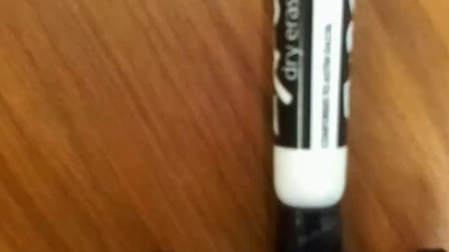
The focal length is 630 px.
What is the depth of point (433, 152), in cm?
16.4
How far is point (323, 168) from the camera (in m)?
0.150
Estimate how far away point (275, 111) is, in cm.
15.2
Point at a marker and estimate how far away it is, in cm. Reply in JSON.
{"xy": [313, 100], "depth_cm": 14.6}
